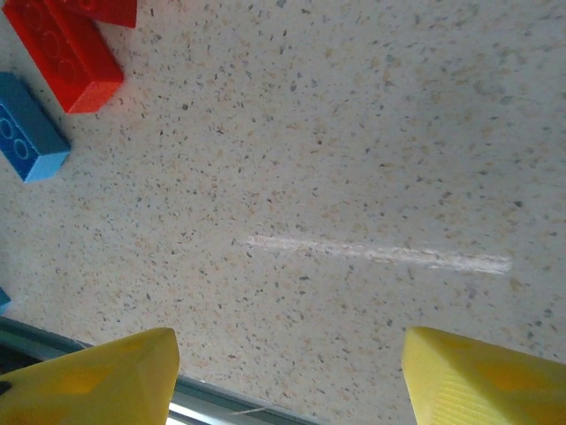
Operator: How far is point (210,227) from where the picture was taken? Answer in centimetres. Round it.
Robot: Approximately 20 centimetres.
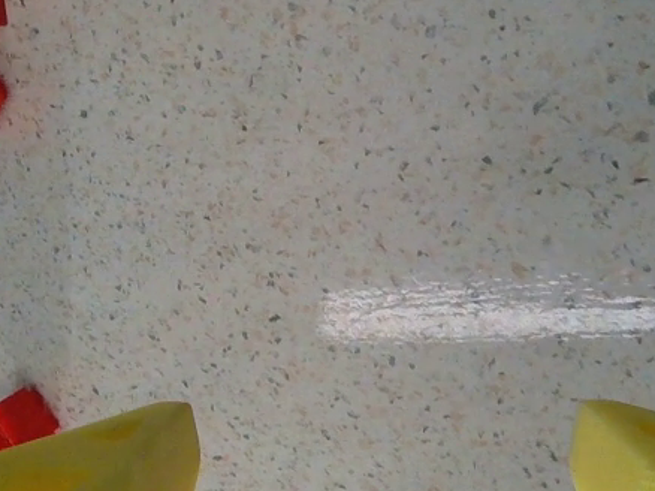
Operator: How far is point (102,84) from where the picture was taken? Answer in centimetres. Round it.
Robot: Approximately 23 centimetres.
